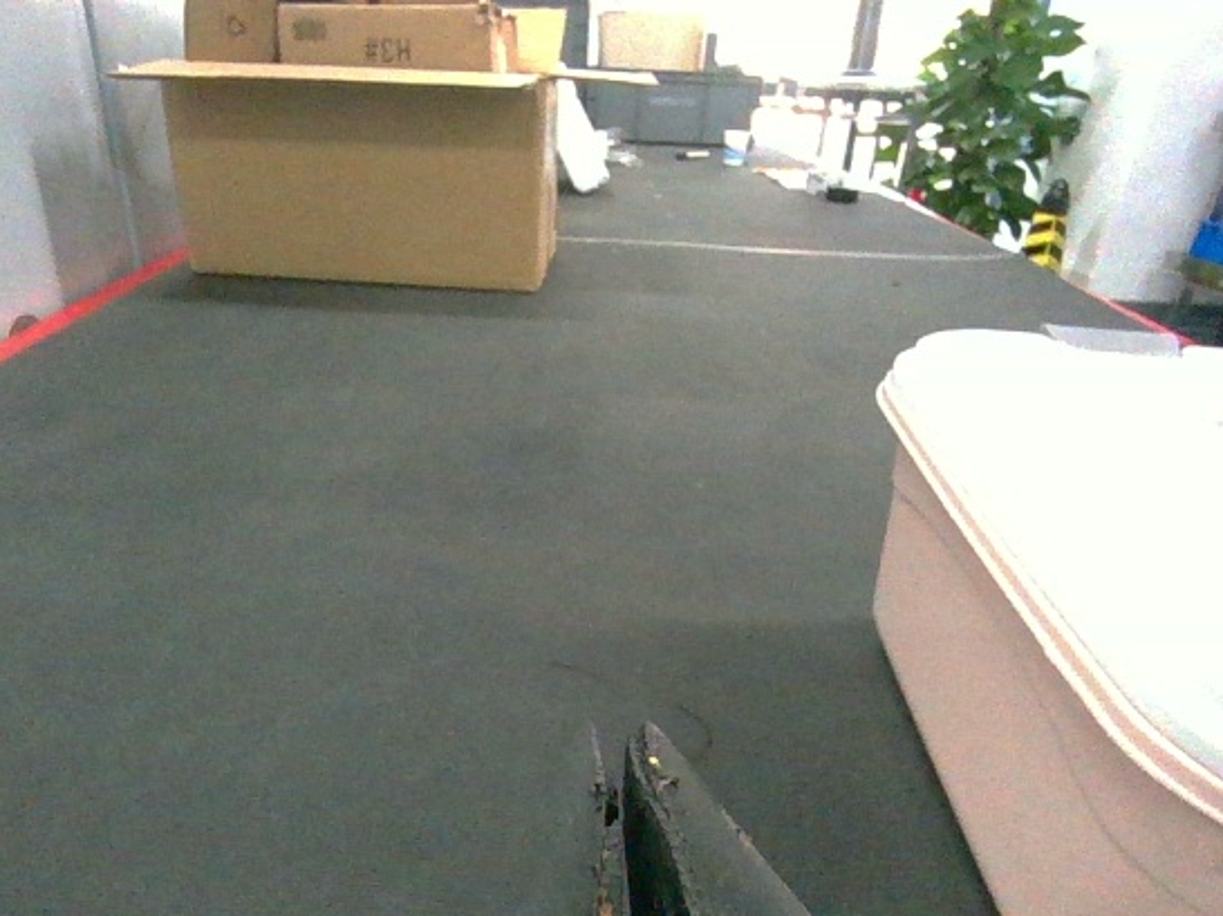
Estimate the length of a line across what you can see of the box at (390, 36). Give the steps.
Physical size ≈ 26.4 cm
Endpoints: (278, 36), (502, 36)
Size in pixels = 502 - 278 = 224 px
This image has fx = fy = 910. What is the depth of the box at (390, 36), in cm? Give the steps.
Distance from the camera = focal length * physical size / size in pixels = 910 * 26.4 / 224 = 107.2 cm
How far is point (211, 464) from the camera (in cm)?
68.1
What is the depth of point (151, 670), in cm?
46.3
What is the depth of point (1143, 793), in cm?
23.2
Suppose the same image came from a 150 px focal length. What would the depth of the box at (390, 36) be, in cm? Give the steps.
Distance from the camera = focal length * physical size / size in pixels = 150 * 26.4 / 224 = 17.7 cm
